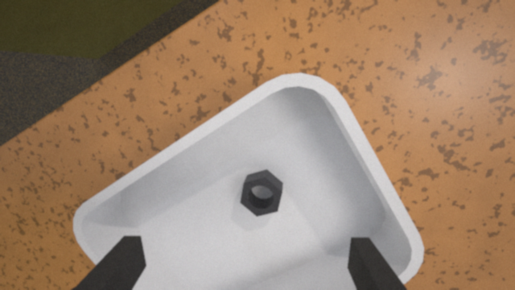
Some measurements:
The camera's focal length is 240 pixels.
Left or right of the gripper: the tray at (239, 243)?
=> left
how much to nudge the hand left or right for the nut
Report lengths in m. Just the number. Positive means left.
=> -0.004
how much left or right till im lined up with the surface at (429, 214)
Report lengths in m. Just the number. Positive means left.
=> -0.148
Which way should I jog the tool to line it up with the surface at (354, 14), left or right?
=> right
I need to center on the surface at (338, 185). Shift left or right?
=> right
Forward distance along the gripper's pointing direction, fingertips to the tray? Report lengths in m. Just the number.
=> 0.092
